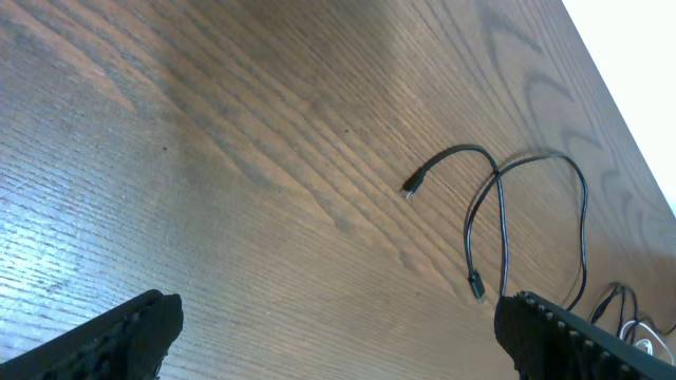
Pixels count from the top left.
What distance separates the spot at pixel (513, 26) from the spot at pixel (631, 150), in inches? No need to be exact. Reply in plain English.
That's roughly 14 in.

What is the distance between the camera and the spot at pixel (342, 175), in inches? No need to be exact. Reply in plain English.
Its depth is about 11 in.

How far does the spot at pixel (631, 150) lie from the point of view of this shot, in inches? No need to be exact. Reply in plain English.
21 in or so.

